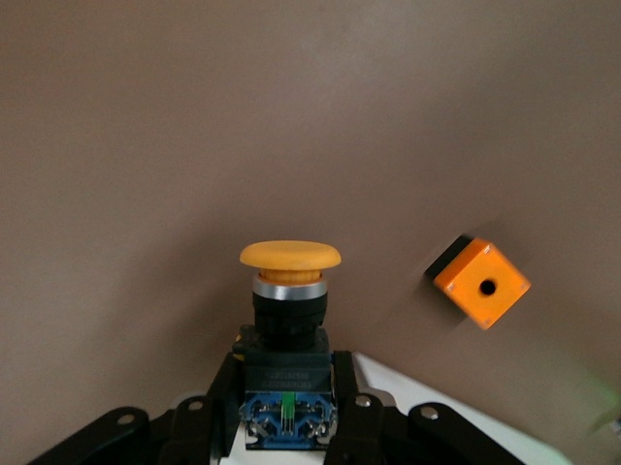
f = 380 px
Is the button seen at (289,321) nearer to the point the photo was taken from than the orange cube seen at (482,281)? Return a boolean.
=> True
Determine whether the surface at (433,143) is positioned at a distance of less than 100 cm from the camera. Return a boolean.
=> True
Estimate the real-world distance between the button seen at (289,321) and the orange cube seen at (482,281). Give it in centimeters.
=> 35.8 cm.
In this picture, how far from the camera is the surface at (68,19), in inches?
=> 15.6 in.
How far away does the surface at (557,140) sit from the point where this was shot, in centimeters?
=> 46.7 cm.
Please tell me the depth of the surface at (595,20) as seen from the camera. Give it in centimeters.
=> 44.2 cm.
